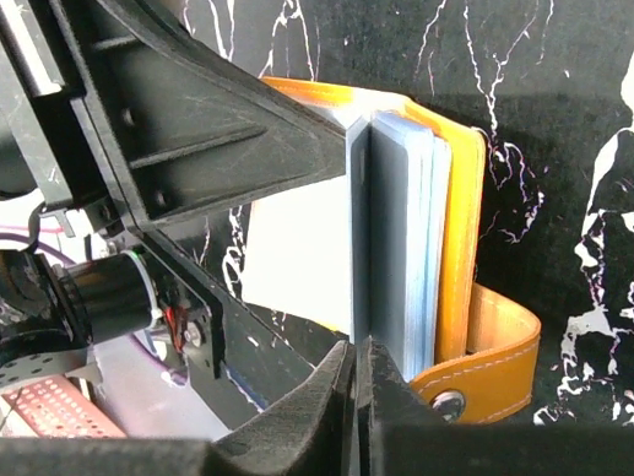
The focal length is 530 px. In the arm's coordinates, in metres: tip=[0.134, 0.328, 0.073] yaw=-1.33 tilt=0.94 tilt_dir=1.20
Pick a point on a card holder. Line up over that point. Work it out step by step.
Card holder: pixel (488, 330)
Going straight down, the gripper lands at: (416, 326)
Error right in the image ≈ 0.015 m
Error up in the image ≈ -0.002 m
Image right, in the arm's axes = (cos(yaw), sin(yaw)) = (cos(-1.33), sin(-1.33)) = (0.238, -0.971)
Image up, in the arm's axes = (-sin(yaw), cos(yaw)) = (0.971, 0.238)
Move = error right × image right + error up × image up = 0.015 × (0.238, -0.971) + (-0.002) × (0.971, 0.238) = (0.002, -0.015) m
Goal = tip + move = (0.134, 0.328) + (0.002, -0.015) = (0.136, 0.313) m
Length of the move = √(0.002² + (-0.015)²) = 0.015 m
Already lined up (within 0.02 m)? 0.015 < 0.02, so yes
